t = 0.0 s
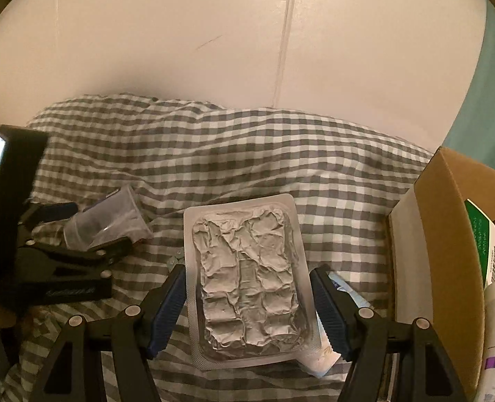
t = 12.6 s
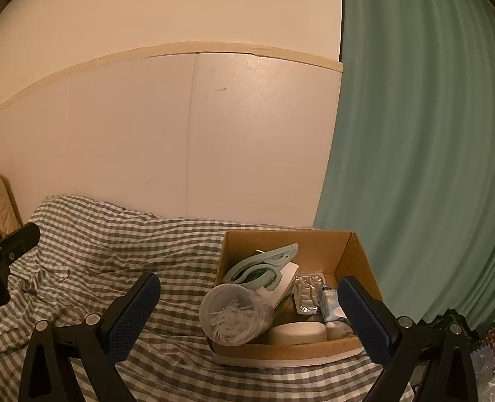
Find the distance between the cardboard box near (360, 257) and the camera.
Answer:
310 mm.
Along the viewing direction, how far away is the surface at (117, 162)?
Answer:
490 mm.
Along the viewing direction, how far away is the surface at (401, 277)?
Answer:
686 mm.
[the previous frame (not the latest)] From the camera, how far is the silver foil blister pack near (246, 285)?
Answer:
102 mm.
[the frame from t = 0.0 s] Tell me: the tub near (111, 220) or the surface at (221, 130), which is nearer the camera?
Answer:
The tub near (111, 220).
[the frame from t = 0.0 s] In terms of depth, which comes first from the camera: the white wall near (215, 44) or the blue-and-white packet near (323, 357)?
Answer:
The blue-and-white packet.
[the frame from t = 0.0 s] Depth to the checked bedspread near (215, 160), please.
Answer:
236 mm.
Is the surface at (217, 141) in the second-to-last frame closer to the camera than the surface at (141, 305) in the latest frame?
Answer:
No.
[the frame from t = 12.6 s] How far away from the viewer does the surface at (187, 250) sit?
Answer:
441 mm.
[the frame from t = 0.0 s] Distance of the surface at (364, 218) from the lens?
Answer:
203 mm.
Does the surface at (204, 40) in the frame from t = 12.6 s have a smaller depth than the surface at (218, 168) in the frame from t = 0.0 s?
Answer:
No.
